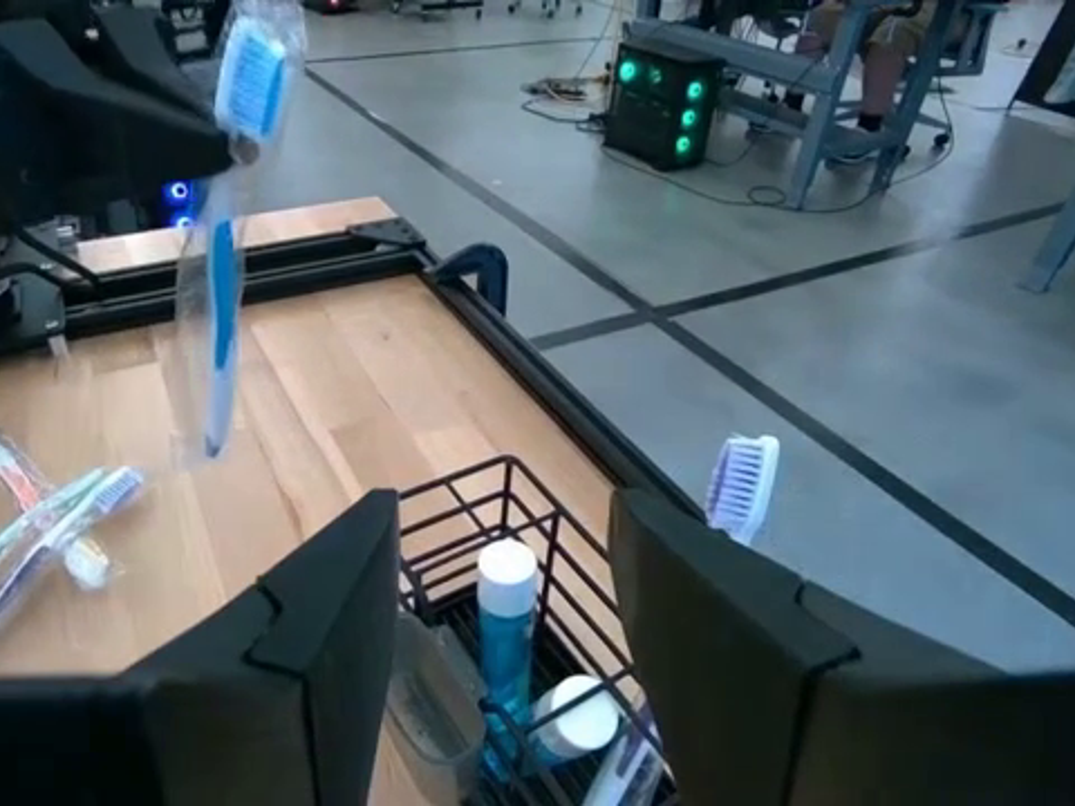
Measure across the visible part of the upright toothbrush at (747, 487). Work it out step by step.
Physical size ~ 1.8 cm
Endpoints: (711, 478), (771, 493)
Size in the image = sqrt((771 - 711)**2 + (493 - 478)**2) = 62 px
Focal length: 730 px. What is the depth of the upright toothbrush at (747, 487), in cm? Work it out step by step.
Depth = focal length * physical size / size in the image = 730 * 1.8 / 62 = 21.2 cm
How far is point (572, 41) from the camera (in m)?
5.290
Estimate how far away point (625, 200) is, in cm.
308.2
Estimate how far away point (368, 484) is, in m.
0.454
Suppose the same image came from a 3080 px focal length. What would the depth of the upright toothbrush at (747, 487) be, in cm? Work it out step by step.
Depth = focal length * physical size / size in the image = 3080 * 1.8 / 62 = 89.4 cm
